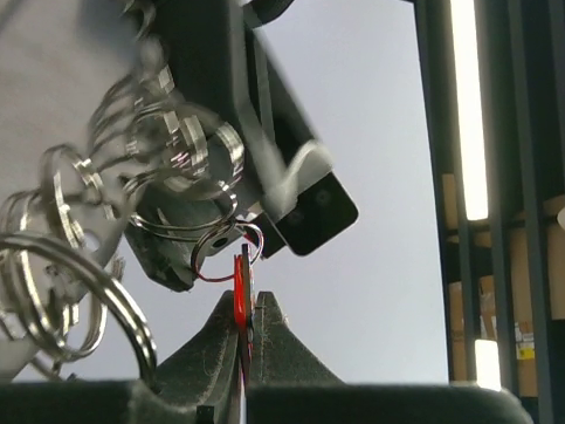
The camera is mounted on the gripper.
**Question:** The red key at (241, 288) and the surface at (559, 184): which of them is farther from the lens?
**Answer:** surface at (559, 184)

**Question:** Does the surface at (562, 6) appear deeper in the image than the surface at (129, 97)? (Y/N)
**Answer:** Y

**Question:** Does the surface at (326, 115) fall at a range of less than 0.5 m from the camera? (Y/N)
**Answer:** N

